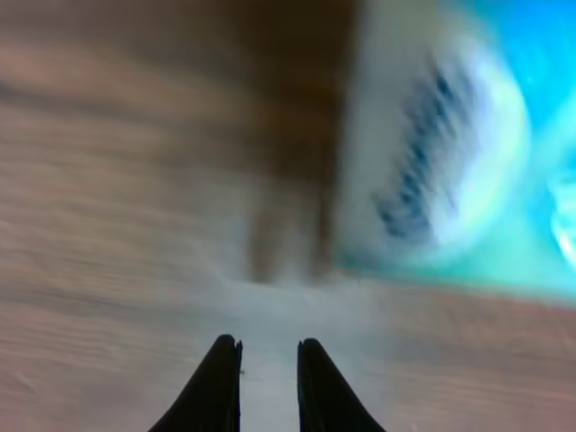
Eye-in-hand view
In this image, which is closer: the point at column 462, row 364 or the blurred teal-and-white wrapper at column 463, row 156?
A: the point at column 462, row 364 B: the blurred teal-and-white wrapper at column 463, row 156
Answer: B
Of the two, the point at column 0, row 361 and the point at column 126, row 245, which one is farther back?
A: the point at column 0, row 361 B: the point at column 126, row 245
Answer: A
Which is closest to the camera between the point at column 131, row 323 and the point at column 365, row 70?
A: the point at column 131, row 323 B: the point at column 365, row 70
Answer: B
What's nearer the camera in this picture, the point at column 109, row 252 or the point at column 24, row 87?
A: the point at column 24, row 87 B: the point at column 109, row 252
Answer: A
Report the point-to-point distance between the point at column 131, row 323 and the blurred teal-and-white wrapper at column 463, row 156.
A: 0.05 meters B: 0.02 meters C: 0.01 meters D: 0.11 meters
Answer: D
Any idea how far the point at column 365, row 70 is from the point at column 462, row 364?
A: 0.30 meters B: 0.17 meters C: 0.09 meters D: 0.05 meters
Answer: C
